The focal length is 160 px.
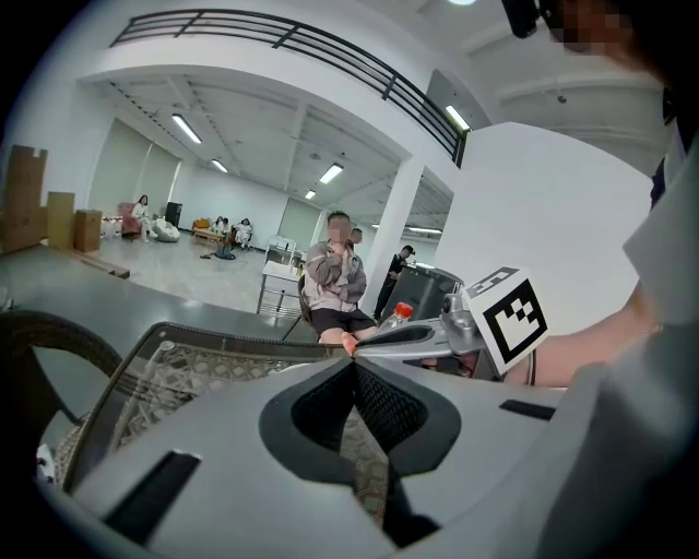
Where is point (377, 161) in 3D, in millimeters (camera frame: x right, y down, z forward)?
(444, -1956, 2383)

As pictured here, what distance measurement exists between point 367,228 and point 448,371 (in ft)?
17.143

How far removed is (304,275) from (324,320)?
0.424 meters

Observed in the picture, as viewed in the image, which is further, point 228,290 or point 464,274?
point 228,290

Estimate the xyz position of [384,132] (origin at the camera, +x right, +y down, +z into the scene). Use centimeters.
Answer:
(36.9, -157.0, 141.0)

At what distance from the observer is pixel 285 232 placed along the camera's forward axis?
16.184 feet

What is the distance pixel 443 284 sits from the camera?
52.20 inches

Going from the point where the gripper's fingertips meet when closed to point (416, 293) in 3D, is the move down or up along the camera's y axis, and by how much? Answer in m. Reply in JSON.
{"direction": "down", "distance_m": 0.080}

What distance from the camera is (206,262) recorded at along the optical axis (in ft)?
9.186

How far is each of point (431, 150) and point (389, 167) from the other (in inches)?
35.18

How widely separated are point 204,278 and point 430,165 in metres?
3.740

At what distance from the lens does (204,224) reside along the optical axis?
4.036 meters

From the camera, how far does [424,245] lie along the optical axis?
183.62 inches

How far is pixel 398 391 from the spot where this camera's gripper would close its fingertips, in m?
0.044

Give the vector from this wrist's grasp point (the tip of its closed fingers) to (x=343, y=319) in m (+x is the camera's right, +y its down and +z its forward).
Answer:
(-0.052, 0.200, 0.895)

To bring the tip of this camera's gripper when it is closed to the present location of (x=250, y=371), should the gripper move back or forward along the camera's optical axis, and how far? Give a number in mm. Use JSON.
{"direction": "forward", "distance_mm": 178}

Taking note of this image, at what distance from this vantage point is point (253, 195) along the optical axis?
4.483 m

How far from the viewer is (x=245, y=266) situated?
3.476m

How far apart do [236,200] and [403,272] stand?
5496mm

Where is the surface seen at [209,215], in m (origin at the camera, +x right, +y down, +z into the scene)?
(-4.483, -2.003, 4.103)

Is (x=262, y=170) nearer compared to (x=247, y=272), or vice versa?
(x=247, y=272)

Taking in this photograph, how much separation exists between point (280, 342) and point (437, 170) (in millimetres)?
2515

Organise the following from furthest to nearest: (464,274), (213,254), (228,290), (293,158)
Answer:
1. (213,254)
2. (293,158)
3. (228,290)
4. (464,274)

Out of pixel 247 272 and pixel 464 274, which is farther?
pixel 247 272

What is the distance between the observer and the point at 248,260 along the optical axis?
4.022 m

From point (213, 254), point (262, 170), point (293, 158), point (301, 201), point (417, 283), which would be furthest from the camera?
point (301, 201)

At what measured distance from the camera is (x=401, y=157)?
174.3 centimetres
